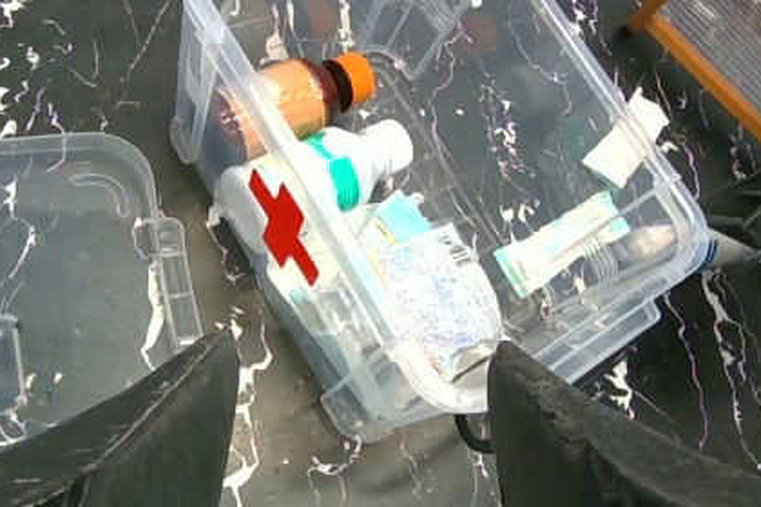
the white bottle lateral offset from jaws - 0.5 inches to the left
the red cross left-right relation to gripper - left
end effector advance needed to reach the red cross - 5.2 inches
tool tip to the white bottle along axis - 7.5 inches
